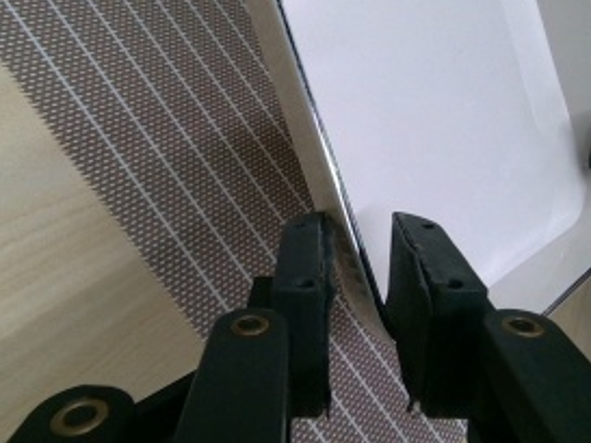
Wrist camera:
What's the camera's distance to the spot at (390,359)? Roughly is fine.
175 millimetres
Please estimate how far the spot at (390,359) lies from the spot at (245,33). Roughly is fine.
147 millimetres
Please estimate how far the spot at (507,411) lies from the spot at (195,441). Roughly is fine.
39 millimetres
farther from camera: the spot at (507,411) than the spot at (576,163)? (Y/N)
N
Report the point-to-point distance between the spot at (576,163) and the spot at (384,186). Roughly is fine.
117 millimetres
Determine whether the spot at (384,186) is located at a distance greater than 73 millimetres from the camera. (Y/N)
Y
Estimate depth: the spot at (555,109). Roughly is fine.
188 millimetres
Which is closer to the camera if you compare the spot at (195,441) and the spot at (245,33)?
The spot at (195,441)
